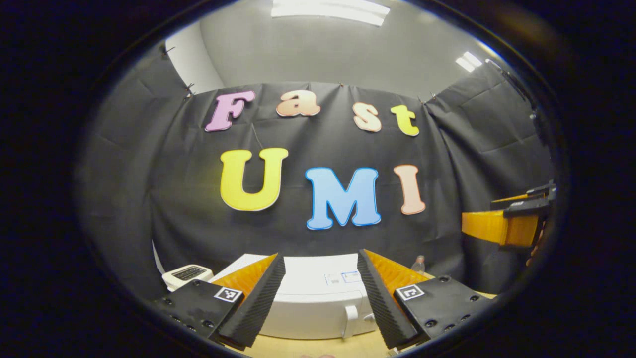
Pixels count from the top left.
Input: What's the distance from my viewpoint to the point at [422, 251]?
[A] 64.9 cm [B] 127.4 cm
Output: A
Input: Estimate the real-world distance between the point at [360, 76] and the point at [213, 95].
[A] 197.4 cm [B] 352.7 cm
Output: A
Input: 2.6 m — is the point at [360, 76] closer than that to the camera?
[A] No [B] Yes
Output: B
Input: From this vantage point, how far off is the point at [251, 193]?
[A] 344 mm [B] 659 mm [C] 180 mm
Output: B
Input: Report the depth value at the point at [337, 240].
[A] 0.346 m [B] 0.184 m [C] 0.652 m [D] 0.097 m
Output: C
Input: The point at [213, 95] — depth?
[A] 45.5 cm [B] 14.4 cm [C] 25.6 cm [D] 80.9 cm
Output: D
